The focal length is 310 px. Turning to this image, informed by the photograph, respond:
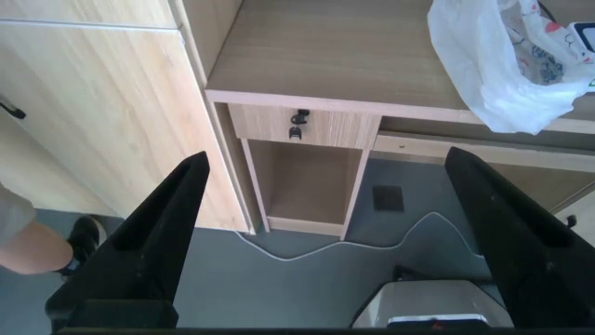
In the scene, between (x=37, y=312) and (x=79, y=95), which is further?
(x=37, y=312)

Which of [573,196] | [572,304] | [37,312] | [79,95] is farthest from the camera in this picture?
[37,312]

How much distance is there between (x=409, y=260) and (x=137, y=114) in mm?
880

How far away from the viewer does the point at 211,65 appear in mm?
504

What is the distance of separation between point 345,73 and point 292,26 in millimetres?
169

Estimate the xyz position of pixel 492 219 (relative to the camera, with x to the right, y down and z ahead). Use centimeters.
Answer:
(6.7, 1.5, 10.0)

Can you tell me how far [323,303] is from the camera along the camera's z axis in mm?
905

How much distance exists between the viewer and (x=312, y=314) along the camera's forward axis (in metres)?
0.891

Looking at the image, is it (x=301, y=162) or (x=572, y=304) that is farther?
(x=301, y=162)

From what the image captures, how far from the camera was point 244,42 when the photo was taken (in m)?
0.557

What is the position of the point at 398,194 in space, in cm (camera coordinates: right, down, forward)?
(37.3, 7.3, 108.4)

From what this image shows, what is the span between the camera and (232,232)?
1.041 m

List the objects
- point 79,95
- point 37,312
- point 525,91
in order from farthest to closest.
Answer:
1. point 37,312
2. point 79,95
3. point 525,91

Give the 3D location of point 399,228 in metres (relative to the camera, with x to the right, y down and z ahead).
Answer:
(0.359, 0.189, 1.035)

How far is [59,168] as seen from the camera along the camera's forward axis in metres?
0.747

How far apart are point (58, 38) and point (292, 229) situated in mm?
774

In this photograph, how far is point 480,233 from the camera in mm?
109

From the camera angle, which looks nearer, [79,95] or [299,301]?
[79,95]

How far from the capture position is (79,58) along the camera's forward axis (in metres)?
0.453

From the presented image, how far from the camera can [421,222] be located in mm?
1044

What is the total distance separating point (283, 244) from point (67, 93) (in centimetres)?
71.9

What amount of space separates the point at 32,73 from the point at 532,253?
671mm

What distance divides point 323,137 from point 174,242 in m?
0.485
